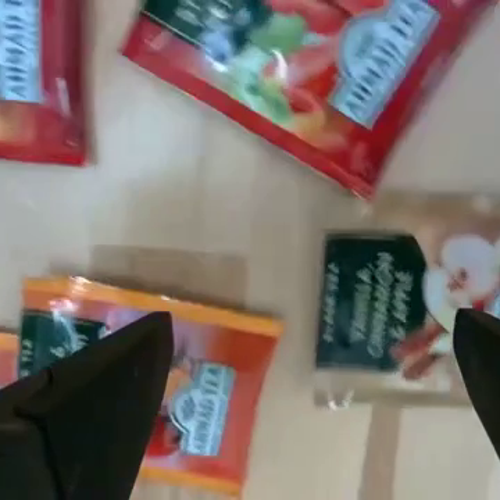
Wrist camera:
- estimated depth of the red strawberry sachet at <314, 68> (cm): 11
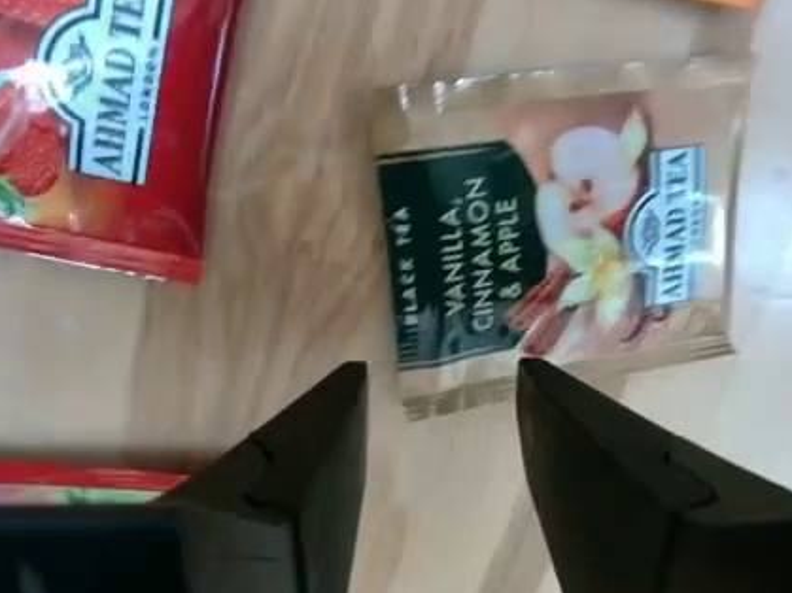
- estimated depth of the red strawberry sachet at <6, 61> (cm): 10
